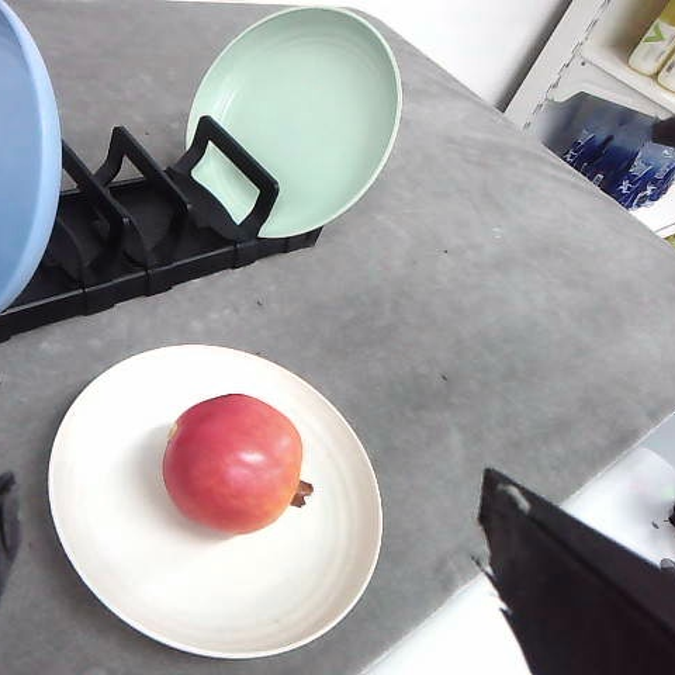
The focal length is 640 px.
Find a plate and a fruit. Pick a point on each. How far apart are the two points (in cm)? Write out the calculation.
Plate: pixel (108, 564), depth ≈ 34.9 cm
Fruit: pixel (231, 461), depth ≈ 34.3 cm
Gap in the image plane ≈ 8.8 cm
Depth gap = 34.9 − 34.3 = 0.6 cm
Straight-line distance = √(gap in the image plane² + depth gap²) = √(8.8² + 0.6²) = 8.8 cm
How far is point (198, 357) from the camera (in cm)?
44.8
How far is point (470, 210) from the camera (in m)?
0.754
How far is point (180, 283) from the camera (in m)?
0.523
